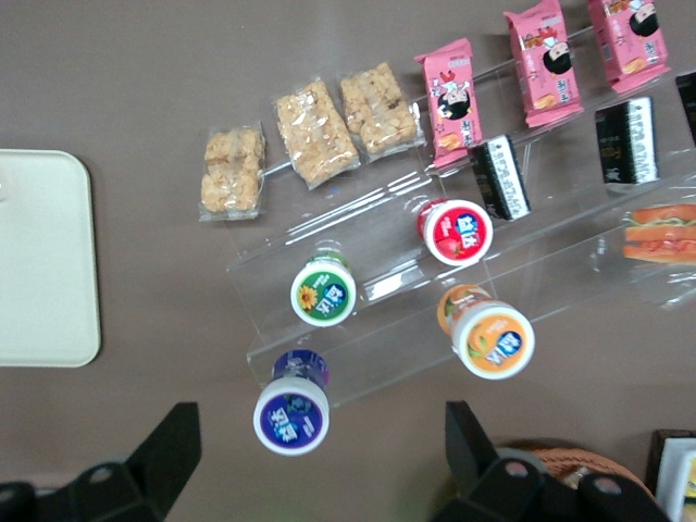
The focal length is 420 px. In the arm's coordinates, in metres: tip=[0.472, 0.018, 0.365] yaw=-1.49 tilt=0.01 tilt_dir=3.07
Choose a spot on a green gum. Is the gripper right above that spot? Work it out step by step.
Green gum: pixel (324, 295)
Where the gripper would land: (342, 291)
Error right in the image: about -0.015 m
Error up in the image: about -0.003 m
Image right, in the arm's axes = (cos(yaw), sin(yaw)) = (cos(-1.49), sin(-1.49)) = (0.081, -0.997)
Image up, in the arm's axes = (-sin(yaw), cos(yaw)) = (0.997, 0.081)
Move = error right * image right + error up * image up = -0.015 * (0.081, -0.997) + (-0.003) * (0.997, 0.081) = (-0.004, 0.015) m
Goal = tip + move = (0.472, 0.018) + (-0.004, 0.015) = (0.468, 0.033) m
Length of the move = sqrt((-0.004)^2 + 0.015^2) = 0.016 m
Lined up (within 0.02 m)? 0.016 < 0.02, so yes
